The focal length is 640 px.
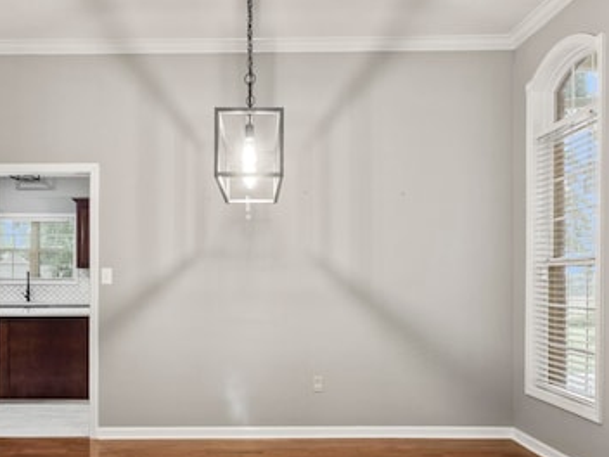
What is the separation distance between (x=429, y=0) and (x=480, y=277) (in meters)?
2.05

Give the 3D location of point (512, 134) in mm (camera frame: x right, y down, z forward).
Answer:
(1570, -709, 5124)

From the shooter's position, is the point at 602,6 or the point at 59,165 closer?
the point at 602,6

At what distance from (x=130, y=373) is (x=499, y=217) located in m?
3.08

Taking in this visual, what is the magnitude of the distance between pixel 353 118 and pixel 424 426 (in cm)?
243

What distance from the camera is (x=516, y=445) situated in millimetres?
4768

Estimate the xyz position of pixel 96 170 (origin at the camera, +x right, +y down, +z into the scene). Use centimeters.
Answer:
(-161, -45, 480)

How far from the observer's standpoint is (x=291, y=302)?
16.1 ft

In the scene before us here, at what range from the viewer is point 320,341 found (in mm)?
4896

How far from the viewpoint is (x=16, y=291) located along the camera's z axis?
7.09 m

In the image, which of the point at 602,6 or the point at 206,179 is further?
the point at 206,179

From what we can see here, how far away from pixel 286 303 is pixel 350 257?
611 mm

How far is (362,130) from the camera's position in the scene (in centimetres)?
505

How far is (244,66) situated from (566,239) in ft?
8.60

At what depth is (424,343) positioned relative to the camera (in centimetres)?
496

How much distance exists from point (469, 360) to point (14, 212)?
5266 millimetres

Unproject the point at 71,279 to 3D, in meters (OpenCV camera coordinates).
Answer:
(-2.72, 0.59, 7.16)

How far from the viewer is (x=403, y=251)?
197 inches

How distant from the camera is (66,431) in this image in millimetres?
4827

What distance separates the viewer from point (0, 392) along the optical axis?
5808 mm

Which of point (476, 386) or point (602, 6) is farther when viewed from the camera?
point (476, 386)
